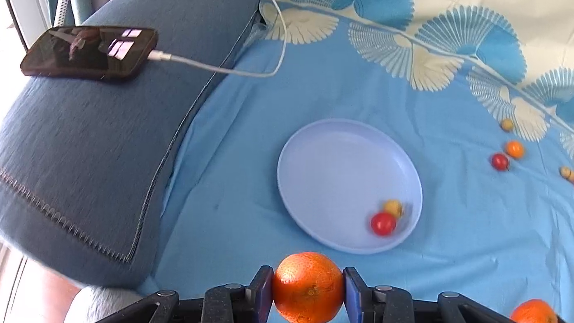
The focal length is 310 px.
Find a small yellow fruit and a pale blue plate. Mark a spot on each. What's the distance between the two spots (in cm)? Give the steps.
Small yellow fruit: pixel (393, 207), depth ~ 37.8 cm
Pale blue plate: pixel (318, 159), depth ~ 40.5 cm
Offset in the image plane ~ 11.3 cm
Depth offset = 40.5 - 37.8 = 2.7 cm
Straight-line distance = sqrt(offset in the image plane**2 + depth offset**2) = sqrt(11.3**2 + 2.7**2) = 11.6 cm
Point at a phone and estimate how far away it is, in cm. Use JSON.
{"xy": [90, 54], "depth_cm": 22.0}
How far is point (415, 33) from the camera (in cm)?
56.8
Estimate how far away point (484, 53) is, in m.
0.547
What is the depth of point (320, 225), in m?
0.364
